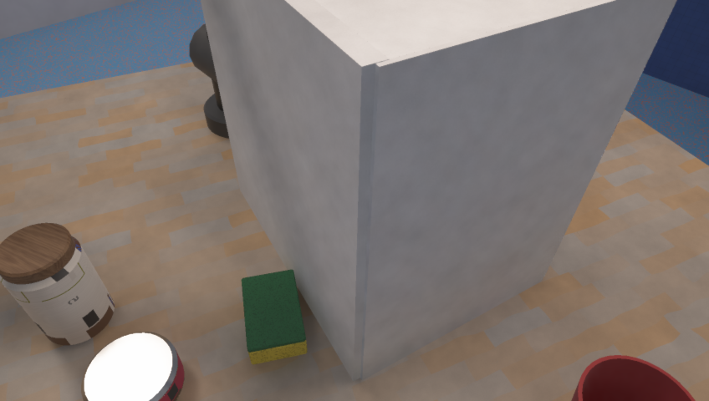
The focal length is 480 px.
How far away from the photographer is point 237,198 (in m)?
0.66

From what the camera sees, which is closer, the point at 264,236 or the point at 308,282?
the point at 308,282

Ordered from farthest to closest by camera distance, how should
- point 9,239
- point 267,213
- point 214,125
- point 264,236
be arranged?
point 214,125
point 264,236
point 267,213
point 9,239

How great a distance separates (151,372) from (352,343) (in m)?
0.19

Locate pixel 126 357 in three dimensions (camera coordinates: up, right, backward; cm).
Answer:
(-14.8, -21.5, -45.5)

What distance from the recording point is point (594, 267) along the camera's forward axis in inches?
22.94

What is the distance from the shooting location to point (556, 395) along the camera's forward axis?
470mm

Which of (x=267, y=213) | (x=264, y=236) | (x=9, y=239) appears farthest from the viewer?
(x=264, y=236)

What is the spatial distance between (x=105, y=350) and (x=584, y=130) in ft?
1.55

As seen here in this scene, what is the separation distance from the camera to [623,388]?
0.41 m

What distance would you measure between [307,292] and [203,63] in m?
0.38

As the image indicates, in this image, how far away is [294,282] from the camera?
1.714ft

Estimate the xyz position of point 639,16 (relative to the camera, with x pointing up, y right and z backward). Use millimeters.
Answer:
(125, 193, -326)

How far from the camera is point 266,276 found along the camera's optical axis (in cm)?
52.7

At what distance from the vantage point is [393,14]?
0.925 feet

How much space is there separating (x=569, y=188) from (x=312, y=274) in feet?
0.84

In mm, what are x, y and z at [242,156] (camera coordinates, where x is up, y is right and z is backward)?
(52, -133, -574)

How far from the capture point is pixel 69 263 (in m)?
0.45

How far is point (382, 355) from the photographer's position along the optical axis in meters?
0.46

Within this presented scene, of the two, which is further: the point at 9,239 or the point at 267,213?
the point at 267,213

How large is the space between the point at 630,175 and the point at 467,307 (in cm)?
38.3

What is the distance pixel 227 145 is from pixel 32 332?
0.35m
